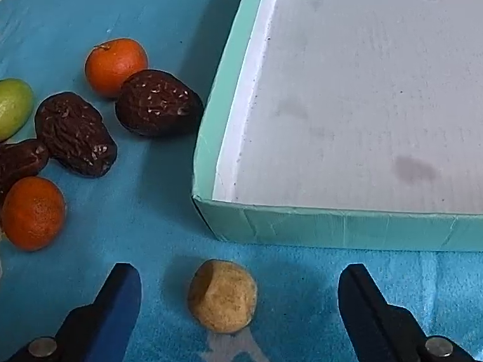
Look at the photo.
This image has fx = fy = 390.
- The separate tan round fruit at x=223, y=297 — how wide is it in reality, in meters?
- 0.023 m
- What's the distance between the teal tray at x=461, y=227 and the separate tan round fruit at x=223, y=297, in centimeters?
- 7.9 cm
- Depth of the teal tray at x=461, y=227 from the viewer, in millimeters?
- 107 mm
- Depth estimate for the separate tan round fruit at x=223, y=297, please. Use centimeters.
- 12.1 cm
